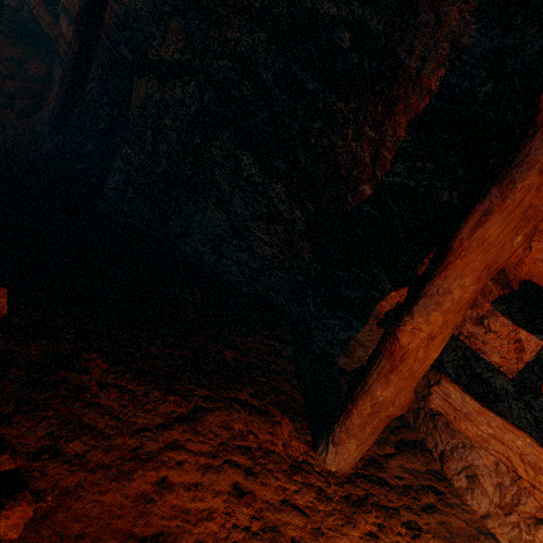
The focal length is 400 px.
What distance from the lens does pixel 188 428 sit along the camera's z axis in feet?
8.98

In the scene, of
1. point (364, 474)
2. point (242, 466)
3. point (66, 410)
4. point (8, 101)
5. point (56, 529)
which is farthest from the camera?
point (8, 101)

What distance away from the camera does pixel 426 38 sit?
2.84 meters

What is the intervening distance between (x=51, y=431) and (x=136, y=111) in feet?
12.3

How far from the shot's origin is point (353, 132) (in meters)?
3.43

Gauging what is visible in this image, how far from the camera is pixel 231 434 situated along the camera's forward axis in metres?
2.87

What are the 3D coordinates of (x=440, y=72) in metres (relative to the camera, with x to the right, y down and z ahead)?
(1.07, -1.25, 2.82)

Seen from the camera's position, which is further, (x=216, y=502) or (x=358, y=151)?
(x=358, y=151)

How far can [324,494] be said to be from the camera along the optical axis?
9.23ft

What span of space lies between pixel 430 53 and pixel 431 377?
8.08 feet

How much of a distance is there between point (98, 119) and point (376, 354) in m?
4.64

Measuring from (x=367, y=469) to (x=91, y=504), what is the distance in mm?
2097

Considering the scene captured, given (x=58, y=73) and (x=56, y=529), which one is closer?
(x=56, y=529)

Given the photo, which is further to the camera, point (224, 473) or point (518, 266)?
point (518, 266)

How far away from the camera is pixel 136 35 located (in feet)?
15.4

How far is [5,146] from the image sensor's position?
505cm

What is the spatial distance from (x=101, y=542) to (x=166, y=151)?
3921 millimetres

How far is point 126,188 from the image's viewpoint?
483cm

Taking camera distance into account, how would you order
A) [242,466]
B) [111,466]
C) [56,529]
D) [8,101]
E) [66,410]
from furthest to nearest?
[8,101], [242,466], [66,410], [111,466], [56,529]

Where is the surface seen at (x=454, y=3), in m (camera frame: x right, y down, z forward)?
(1.09, -1.59, 2.71)

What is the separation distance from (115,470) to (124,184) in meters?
3.48

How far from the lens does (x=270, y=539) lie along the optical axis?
2.37m

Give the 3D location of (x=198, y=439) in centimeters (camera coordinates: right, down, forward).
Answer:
(-52, 120, 272)
